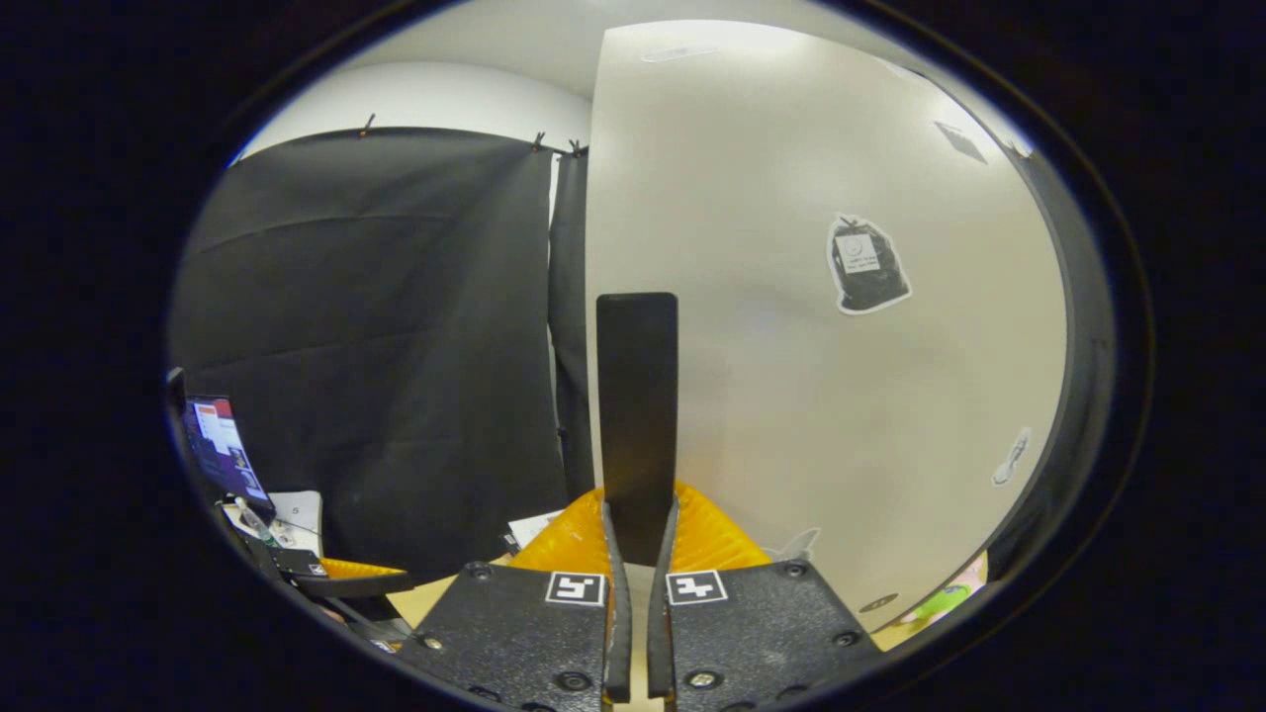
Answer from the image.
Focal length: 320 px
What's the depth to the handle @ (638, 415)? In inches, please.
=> That's 4.3 inches.
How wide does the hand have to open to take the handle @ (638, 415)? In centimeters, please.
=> roughly 2.8 centimeters
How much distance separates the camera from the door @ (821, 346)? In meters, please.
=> Roughly 0.116 meters from the viewpoint.
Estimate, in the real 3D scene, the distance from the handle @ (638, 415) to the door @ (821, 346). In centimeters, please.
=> Somewhere around 8.2 centimeters.
